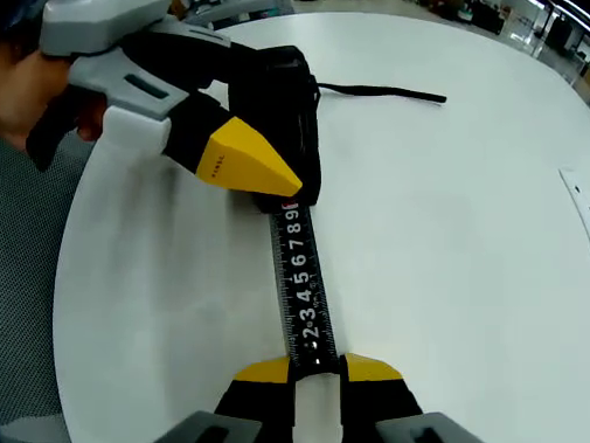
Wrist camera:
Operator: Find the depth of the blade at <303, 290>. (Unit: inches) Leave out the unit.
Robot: 4.7
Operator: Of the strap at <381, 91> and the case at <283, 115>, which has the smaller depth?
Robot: case
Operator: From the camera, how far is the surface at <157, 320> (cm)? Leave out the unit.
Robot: 13.7
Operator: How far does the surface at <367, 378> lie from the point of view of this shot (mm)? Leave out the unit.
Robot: 76
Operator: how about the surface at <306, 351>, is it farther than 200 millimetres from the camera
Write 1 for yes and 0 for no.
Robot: 0
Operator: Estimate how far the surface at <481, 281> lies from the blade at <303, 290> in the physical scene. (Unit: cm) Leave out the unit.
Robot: 11.7
